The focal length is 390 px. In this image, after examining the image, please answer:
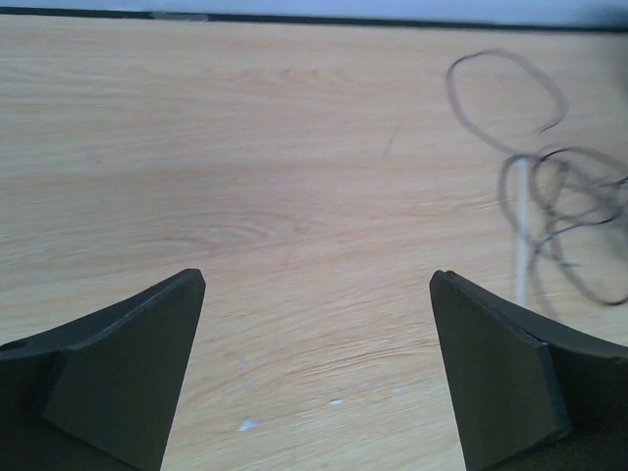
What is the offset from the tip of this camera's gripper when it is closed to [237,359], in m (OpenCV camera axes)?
(-0.049, 0.074, 0.136)

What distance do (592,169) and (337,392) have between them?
0.406 metres

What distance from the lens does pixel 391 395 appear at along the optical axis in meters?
0.302

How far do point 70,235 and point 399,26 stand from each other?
1.410 feet

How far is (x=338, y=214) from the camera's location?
1.153ft

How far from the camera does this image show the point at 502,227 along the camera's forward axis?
39.1cm

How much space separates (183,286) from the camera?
128 millimetres

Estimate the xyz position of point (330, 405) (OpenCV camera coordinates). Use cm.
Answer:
(1.3, 12.8, 28.9)

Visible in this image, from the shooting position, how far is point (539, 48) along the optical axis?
518mm

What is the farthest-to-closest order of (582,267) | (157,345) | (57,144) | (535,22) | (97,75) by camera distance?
(535,22), (582,267), (97,75), (57,144), (157,345)

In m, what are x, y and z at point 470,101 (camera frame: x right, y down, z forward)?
(0.185, -0.158, 0.448)

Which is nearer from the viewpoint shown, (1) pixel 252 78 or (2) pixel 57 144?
(2) pixel 57 144

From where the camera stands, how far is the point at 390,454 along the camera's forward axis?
286mm

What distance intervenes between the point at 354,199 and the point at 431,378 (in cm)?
16.9

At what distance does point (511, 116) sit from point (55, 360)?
0.508 meters

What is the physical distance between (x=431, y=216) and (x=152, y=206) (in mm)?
254

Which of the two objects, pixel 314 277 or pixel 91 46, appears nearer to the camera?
pixel 314 277

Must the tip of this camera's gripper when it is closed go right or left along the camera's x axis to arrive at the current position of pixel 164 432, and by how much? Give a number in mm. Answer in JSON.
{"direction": "left", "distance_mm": 38}

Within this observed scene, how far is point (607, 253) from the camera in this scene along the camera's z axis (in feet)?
1.345

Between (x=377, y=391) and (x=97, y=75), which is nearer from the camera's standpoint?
(x=377, y=391)

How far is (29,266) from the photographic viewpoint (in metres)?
0.276

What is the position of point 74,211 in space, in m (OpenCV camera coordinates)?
(-0.186, -0.019, 0.297)

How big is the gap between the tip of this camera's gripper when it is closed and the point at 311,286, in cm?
17.3

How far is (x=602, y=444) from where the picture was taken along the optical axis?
6.2cm

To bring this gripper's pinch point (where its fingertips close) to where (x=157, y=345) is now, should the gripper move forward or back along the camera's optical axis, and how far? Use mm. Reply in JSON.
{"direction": "back", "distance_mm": 42}

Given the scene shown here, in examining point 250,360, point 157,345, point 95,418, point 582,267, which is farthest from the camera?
point 582,267

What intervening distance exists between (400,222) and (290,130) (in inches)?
5.40
